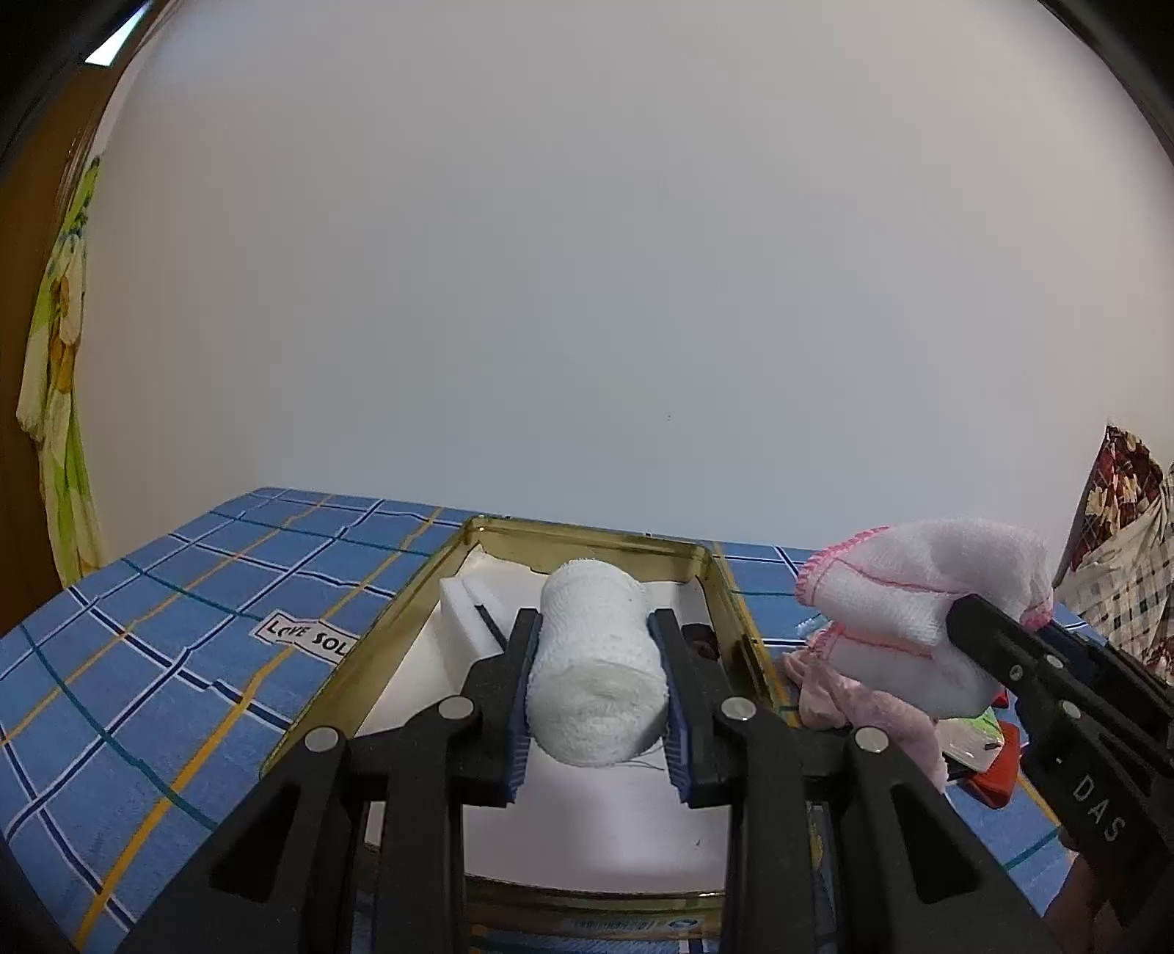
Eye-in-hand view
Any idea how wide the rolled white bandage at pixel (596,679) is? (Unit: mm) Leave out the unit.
28
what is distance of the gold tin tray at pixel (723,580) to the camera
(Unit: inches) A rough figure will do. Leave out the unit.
12
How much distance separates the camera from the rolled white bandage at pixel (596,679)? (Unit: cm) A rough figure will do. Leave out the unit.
9
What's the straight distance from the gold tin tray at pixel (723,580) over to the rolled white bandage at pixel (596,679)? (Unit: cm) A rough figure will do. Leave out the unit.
23
